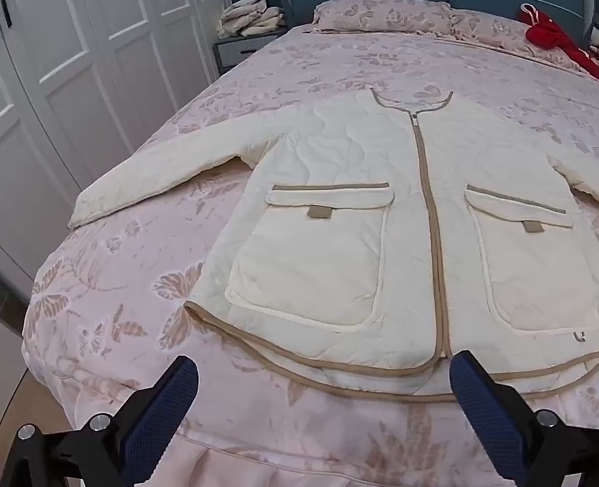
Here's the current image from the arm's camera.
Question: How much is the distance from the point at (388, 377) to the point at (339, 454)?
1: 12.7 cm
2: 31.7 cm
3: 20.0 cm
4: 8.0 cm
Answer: 4

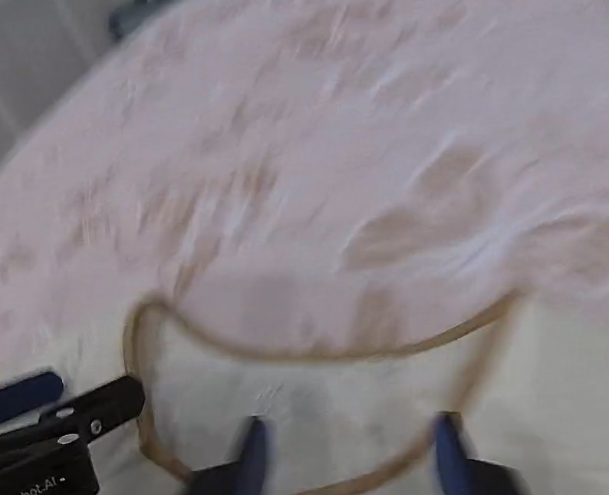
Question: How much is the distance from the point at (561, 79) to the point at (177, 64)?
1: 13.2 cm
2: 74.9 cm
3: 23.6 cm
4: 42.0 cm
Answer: 4

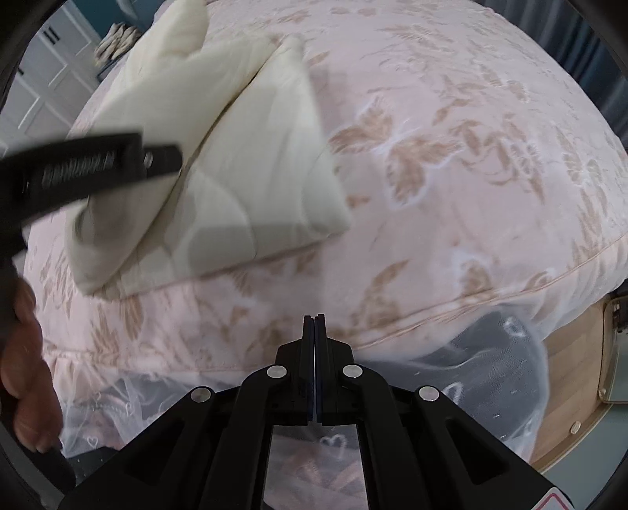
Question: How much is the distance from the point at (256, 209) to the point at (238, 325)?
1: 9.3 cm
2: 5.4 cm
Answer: 1

